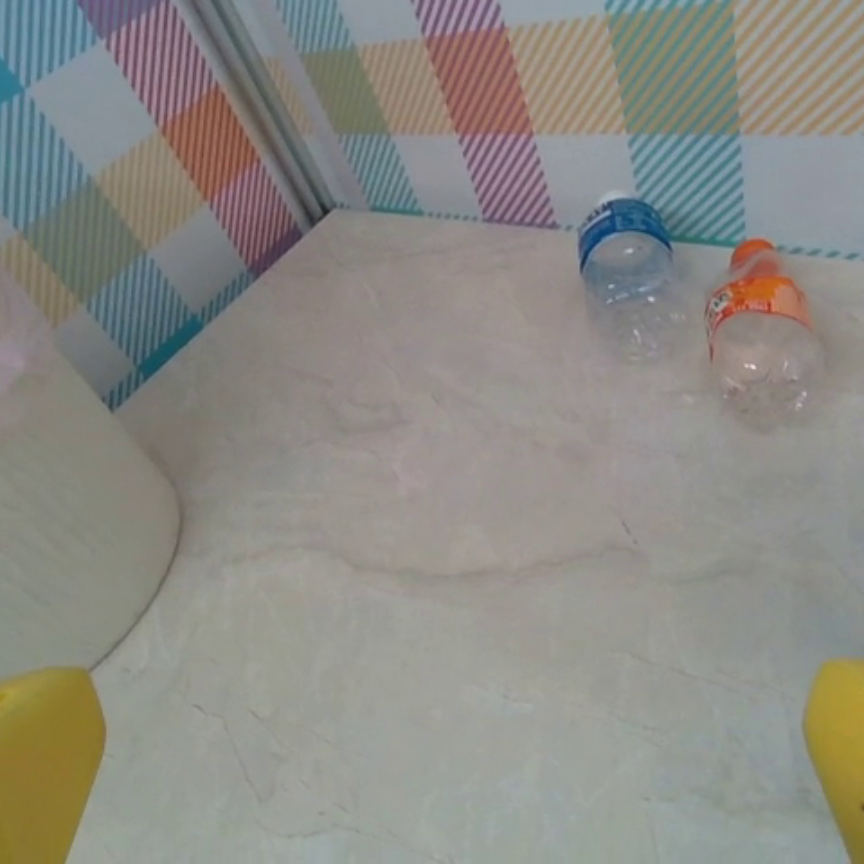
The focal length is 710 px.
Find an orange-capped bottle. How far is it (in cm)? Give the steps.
Position in the image: (764, 324)
Edge pixels: (708, 345), (809, 312)
Size in pixels = sqrt((809 - 708)**2 + (345 - 312)**2) = 106 px
True size ~ 5.8 cm
Depth = focal length * true size / size in pixels = 710 * 5.8 / 106 = 38.8 cm
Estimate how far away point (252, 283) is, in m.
0.766
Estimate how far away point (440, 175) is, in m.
0.702
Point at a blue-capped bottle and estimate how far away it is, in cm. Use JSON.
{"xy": [625, 270], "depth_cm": 48.7}
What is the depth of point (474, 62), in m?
0.579
